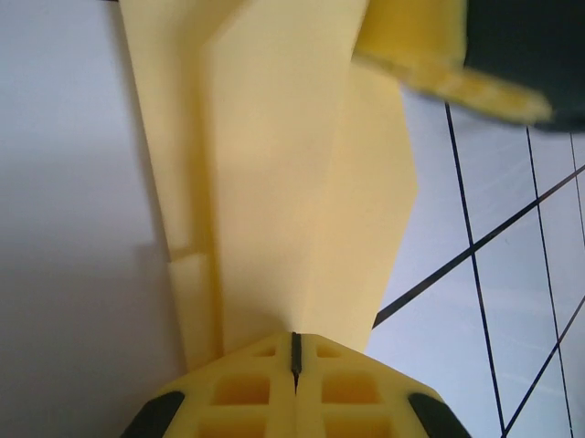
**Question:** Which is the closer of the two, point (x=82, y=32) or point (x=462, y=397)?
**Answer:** point (x=82, y=32)

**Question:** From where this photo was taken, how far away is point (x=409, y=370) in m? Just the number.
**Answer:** 0.14

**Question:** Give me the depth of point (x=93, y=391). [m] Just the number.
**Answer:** 0.07

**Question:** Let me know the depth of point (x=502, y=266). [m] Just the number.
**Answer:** 0.19

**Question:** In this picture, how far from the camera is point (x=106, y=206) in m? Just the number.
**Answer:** 0.07

